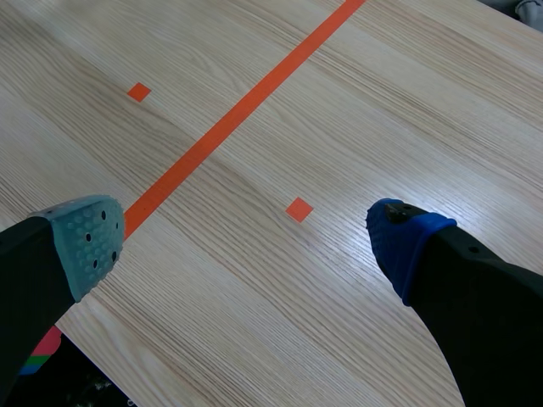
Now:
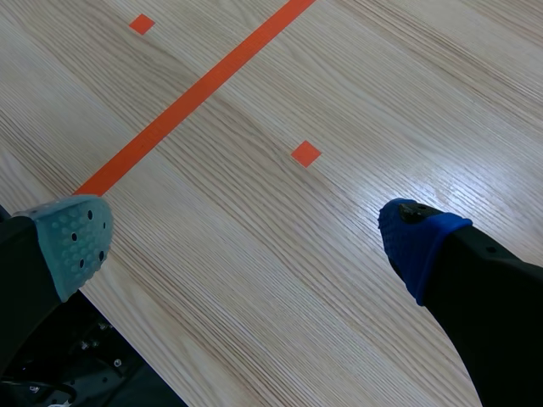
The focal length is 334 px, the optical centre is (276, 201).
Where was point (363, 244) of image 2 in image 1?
[358, 293]
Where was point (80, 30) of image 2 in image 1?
[79, 98]
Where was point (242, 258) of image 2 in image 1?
[246, 313]
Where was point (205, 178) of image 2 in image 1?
[207, 237]
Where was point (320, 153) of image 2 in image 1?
[312, 208]
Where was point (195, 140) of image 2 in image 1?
[195, 201]
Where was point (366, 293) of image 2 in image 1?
[365, 340]
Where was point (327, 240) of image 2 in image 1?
[324, 291]
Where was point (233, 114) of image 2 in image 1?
[230, 174]
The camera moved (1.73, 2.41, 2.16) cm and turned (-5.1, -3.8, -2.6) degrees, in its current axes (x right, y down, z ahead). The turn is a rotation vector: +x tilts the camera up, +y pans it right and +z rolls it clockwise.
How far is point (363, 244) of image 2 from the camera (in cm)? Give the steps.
Same point in image 1: (358, 293)
Lens distortion: small
Corrected for the turn = (358, 293) rotated by (5.1, 3.8, 2.6) degrees = (376, 267)
Disparity in y = 267 - 244 = 23 px
Pixels from centre = 267 - 201 = 66 px
Depth = (focal length × move down - pixels from centre × move ahead) / disparity = (334 × 2.41 - 66 × 2.16) / 23 = (804.94 - 142.56) / 23 = 662.38 / 23 = 28.8 cm
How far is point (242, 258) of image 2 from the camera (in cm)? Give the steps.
Same point in image 1: (246, 313)
Lens distortion: small
Corrected for the turn = (246, 313) rotated by (5.1, 3.8, 2.6) degrees = (264, 279)
Disparity in x = 264 - 242 = 22 px
Pixels from centre = 264 - 276 = -12 px
Depth = (focal length × move right - pixels from centre × move ahead) / disparity = (334 × 1.73 - (-12) × 2.16) / 22 = (577.82 - (-25.92)) / 22 = 603.74 / 22 = 27.4 cm
